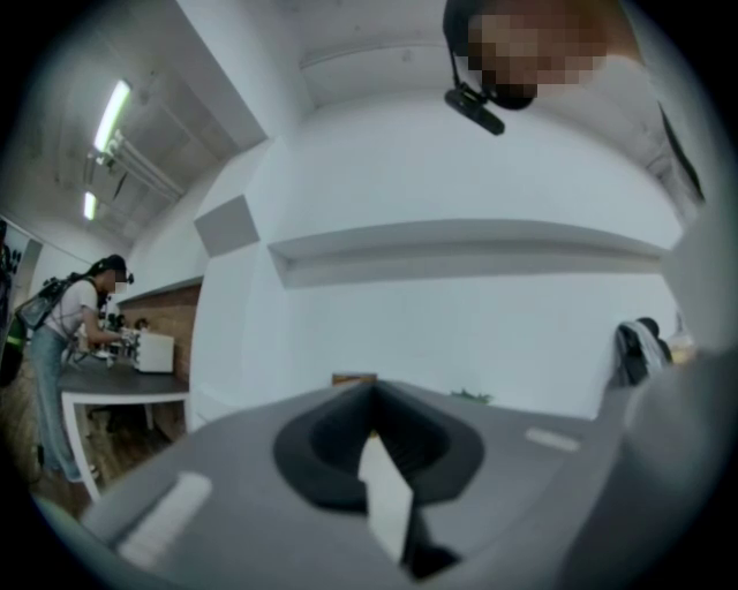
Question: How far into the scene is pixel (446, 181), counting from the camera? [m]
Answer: 0.566 m

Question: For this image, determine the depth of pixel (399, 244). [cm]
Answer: 68.3 cm

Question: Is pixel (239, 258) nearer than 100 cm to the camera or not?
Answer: yes

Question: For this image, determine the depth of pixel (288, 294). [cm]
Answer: 74.2 cm

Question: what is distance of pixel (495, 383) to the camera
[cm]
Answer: 49.1 cm

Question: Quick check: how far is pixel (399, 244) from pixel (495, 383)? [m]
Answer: 0.632 m

